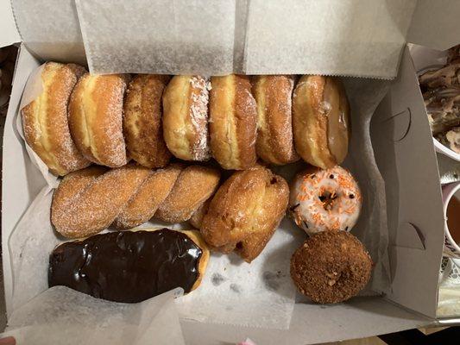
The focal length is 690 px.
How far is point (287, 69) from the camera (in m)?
0.626
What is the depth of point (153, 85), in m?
0.641
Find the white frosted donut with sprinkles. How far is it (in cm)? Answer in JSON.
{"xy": [324, 200], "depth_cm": 70.2}
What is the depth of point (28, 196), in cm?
65.7
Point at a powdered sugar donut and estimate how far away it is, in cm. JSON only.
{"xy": [186, 117], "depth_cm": 62.4}
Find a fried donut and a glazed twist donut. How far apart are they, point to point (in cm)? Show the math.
Fried donut: at (129, 263), depth ~ 67.4 cm
Glazed twist donut: at (129, 197), depth ~ 68.4 cm
Gap across the image ~ 6.4 cm
Depth gap = 68.4 - 67.4 = 1.0 cm
Distance = sqrt(gap across the image**2 + depth gap**2) = sqrt(6.4**2 + 1.0**2) = 6.5 cm
